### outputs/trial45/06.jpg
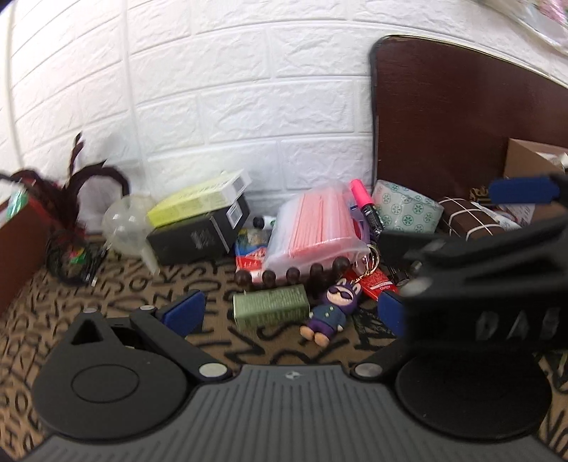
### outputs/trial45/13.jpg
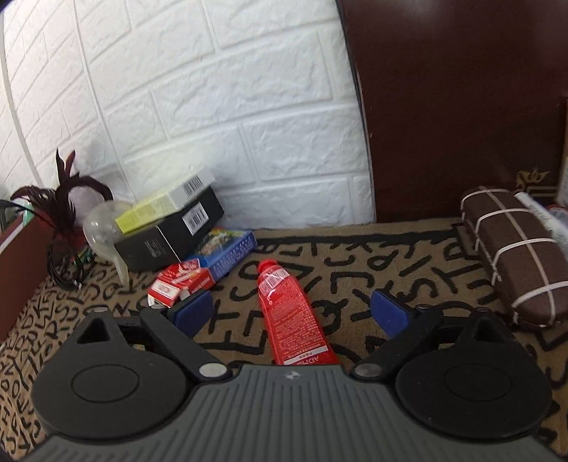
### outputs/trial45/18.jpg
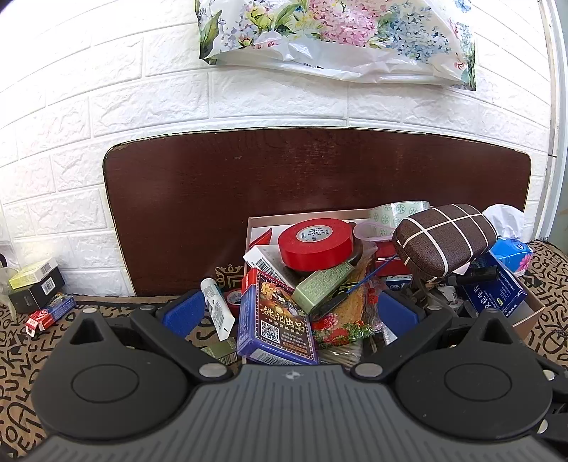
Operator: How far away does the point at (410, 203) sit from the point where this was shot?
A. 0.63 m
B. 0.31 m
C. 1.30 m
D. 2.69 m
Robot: B. 0.31 m
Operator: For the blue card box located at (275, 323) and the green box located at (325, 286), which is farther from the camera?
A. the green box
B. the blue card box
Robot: A. the green box
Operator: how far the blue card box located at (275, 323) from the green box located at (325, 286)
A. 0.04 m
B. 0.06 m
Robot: B. 0.06 m
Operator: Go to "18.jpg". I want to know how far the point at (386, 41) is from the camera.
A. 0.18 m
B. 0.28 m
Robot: B. 0.28 m
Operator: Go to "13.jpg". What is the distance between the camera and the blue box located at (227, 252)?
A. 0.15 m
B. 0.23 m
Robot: B. 0.23 m
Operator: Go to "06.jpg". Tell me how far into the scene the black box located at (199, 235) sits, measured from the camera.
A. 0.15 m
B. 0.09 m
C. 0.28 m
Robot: C. 0.28 m
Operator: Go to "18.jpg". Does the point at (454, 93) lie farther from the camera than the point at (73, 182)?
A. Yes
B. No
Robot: A. Yes
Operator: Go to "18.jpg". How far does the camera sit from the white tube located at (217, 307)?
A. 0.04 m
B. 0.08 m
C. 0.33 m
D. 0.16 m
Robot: C. 0.33 m
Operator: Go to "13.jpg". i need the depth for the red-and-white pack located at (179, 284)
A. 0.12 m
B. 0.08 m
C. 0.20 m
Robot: C. 0.20 m
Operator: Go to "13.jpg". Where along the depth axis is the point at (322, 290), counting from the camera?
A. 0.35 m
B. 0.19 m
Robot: B. 0.19 m
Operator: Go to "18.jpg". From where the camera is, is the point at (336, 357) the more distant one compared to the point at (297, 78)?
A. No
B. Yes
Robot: A. No
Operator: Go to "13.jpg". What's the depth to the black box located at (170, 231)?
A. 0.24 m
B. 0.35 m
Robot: A. 0.24 m
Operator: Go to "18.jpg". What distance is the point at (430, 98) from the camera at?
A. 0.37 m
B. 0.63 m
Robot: A. 0.37 m
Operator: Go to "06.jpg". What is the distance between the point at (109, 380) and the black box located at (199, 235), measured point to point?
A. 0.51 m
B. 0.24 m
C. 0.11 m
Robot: B. 0.24 m
